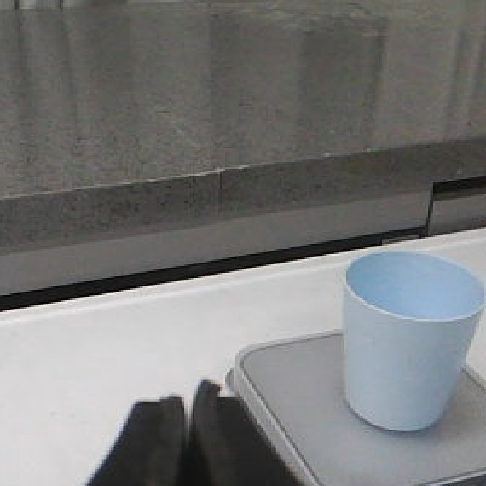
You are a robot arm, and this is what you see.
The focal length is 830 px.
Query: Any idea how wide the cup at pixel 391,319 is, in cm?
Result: 6.6 centimetres
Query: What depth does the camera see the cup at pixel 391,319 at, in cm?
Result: 43.0 centimetres
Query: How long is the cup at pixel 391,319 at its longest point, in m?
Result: 0.102 metres
